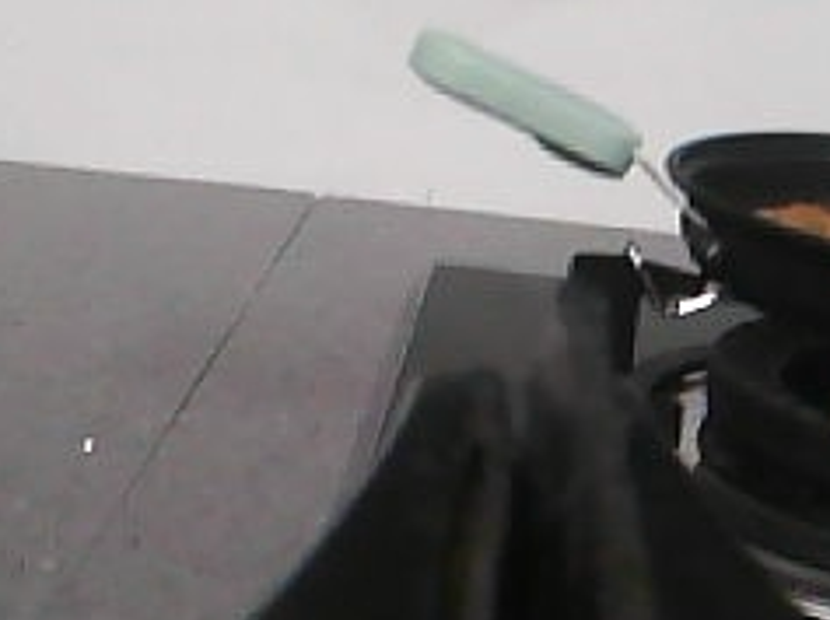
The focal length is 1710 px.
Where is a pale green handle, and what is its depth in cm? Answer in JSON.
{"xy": [464, 71], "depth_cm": 42.5}
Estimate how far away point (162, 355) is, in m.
0.549
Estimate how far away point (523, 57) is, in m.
0.744
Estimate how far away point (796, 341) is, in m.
0.475
